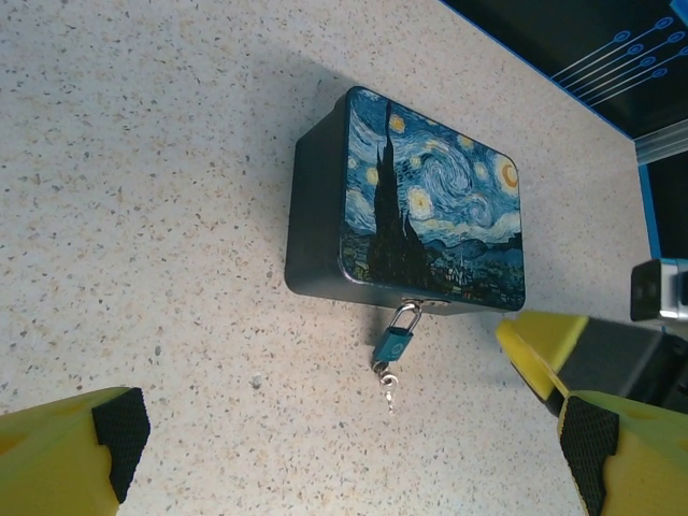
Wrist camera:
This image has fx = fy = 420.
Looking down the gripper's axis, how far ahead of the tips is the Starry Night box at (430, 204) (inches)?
7.9 in
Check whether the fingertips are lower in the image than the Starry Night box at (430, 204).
yes
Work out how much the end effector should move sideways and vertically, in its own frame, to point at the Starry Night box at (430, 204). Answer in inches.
right 2.1 in, down 0.9 in
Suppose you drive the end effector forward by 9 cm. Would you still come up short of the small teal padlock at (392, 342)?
yes
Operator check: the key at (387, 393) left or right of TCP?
right
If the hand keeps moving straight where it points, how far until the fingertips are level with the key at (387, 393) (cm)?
17.4 cm
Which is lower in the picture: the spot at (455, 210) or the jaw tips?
the jaw tips
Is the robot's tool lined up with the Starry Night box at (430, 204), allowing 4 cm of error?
no
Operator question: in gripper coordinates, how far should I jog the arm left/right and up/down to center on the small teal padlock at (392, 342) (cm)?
right 3.1 cm, down 12.0 cm
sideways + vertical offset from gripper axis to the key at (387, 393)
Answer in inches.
right 1.2 in, down 6.7 in
